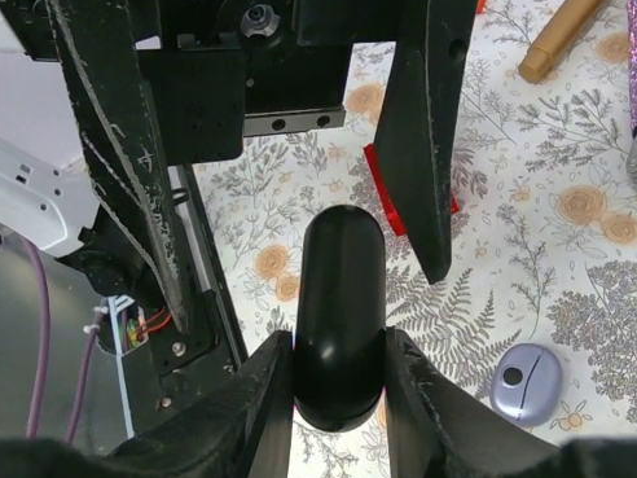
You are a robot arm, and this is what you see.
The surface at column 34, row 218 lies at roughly 469 millimetres from the camera.
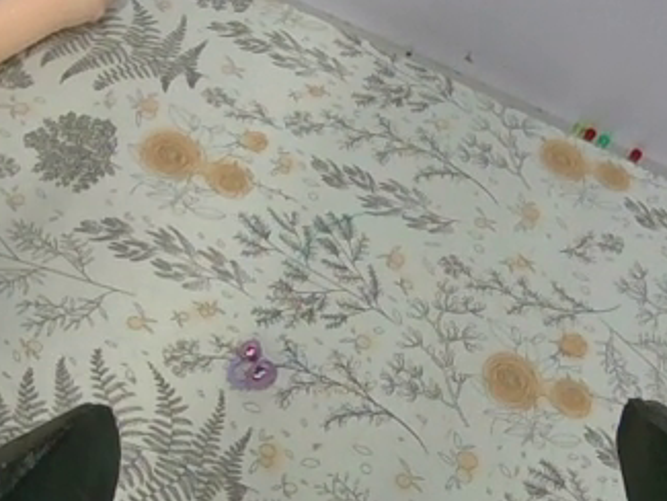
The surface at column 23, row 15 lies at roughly 581 millimetres from the camera.
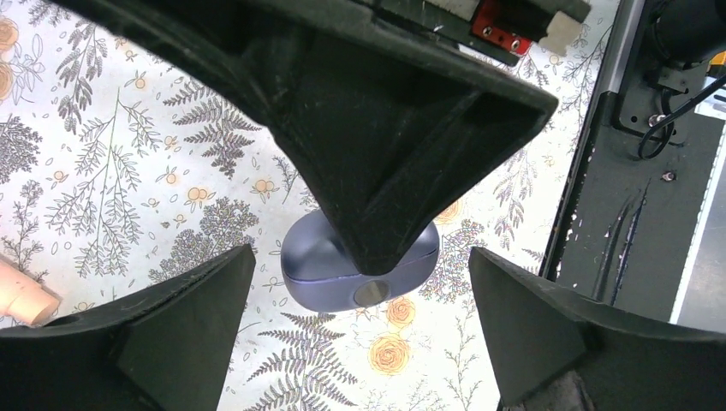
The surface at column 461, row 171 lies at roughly 98 millimetres from the camera.
